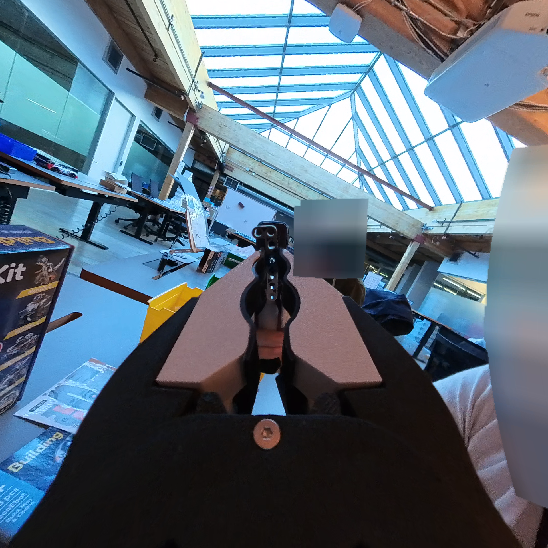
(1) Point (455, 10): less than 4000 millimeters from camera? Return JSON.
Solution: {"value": true}
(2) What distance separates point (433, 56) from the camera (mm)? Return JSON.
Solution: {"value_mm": 1875}
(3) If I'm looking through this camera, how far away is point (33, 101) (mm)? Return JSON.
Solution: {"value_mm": 3636}
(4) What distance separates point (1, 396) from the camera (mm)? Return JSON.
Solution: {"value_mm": 261}
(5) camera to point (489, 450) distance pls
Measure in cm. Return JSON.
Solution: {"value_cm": 30.1}
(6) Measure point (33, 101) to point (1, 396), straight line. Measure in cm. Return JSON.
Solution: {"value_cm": 564.0}
